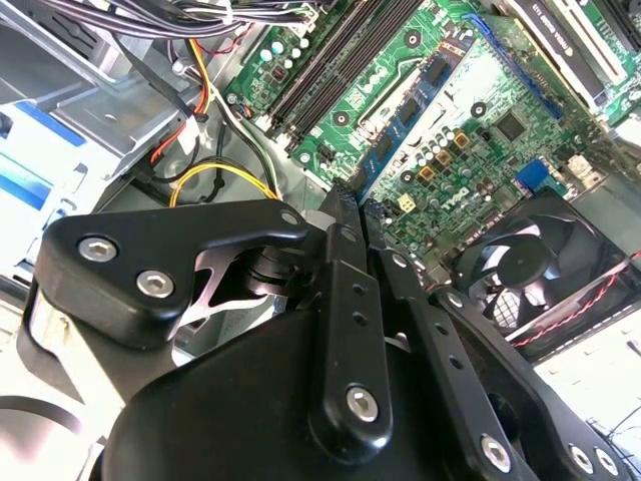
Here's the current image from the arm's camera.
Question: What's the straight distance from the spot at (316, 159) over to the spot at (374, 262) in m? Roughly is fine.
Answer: 0.22

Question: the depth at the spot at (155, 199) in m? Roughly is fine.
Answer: 0.35

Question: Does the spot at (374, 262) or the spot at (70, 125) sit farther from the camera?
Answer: spot at (70, 125)

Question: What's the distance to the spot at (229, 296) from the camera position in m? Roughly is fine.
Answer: 0.11

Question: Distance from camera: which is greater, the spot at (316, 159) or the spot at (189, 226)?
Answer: spot at (316, 159)

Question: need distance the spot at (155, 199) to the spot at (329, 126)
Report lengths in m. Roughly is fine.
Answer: 0.16

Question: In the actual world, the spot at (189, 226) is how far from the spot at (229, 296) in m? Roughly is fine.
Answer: 0.03

